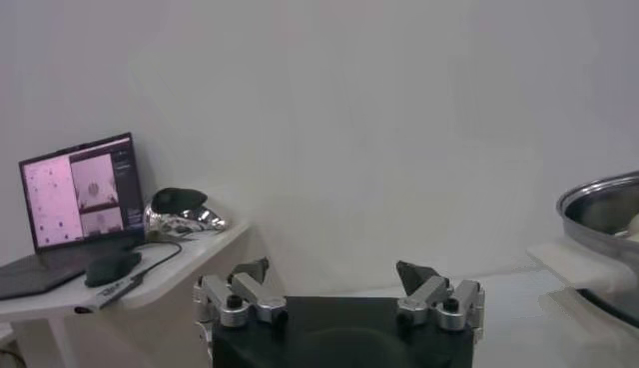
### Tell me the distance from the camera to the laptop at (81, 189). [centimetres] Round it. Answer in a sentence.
The distance between the camera and the laptop at (81, 189) comes out to 82cm.

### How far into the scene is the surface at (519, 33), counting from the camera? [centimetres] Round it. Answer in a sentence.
The surface at (519, 33) sits 59cm from the camera.

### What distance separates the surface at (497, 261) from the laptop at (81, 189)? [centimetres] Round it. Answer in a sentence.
Measured point to point, the surface at (497, 261) and the laptop at (81, 189) are 99cm apart.

